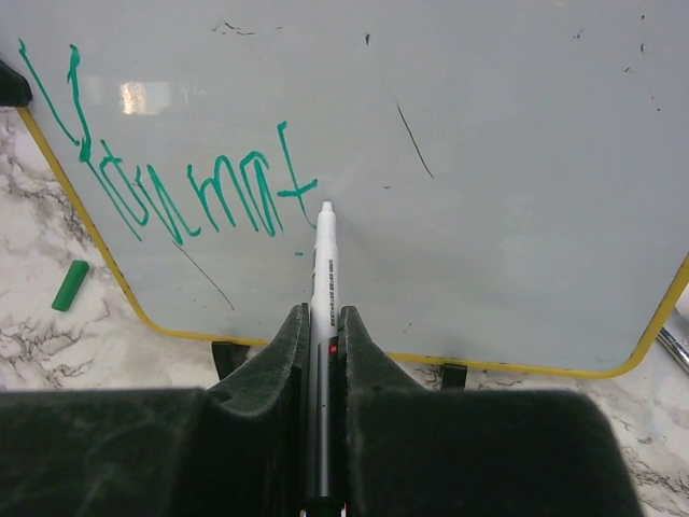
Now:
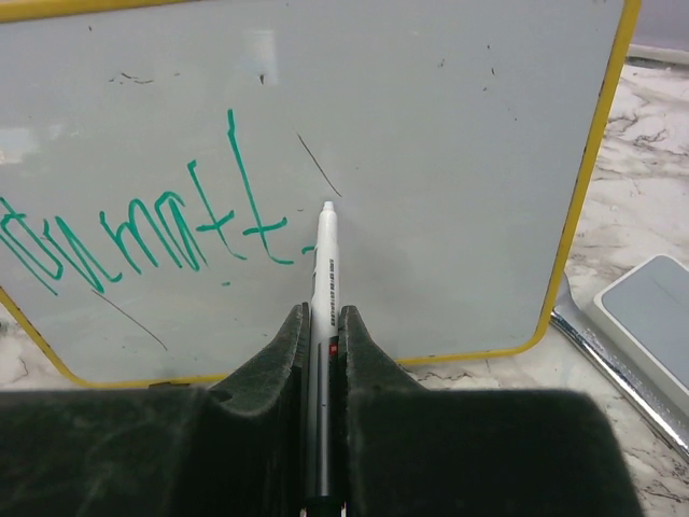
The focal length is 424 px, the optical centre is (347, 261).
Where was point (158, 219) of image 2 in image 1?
[242, 178]
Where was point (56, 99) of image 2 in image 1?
[161, 46]
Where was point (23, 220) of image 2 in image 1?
[119, 164]
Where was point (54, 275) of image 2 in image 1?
[140, 221]
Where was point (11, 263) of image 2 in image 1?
[105, 205]
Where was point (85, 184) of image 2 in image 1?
[177, 135]
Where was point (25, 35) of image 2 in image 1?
out of view
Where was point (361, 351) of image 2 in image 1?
on the gripper
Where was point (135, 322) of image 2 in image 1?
[207, 278]
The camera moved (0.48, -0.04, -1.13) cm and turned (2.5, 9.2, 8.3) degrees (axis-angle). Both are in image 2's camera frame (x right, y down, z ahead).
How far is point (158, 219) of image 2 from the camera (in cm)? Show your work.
Same point in image 1: (242, 178)
Lens distortion: small
Without the rotation = (242, 178) rotated by (-2.5, -9.2, -8.3) degrees = (157, 215)
Disparity in y = 215 - 219 = -4 px, too small to triangulate
Depth by eye ≈ 19.2 cm
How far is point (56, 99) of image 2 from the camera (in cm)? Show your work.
Same point in image 1: (161, 46)
Lens distortion: small
Without the rotation = (161, 46) rotated by (-2.5, -9.2, -8.3) degrees = (47, 86)
Disparity in y = 86 - 99 = -13 px
Pixels from centre = 86 - 261 = -175 px
Depth = (focal length · move down - pixels from centre · move ahead) / disparity = (424 · (-0.04) - (-175) · (-1.13)) / (-13) = (-16.96 - 197.75) / (-13) = -214.71 / (-13) = 16.5 cm
